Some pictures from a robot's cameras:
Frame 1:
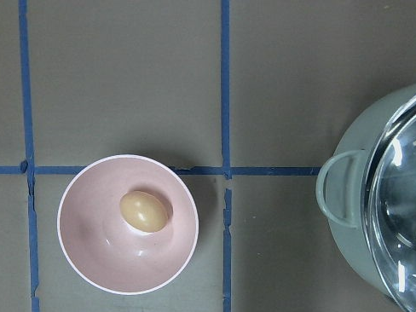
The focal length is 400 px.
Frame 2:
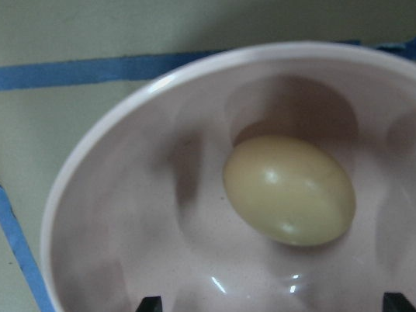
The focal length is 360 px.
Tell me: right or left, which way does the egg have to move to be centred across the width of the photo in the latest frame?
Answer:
Left.
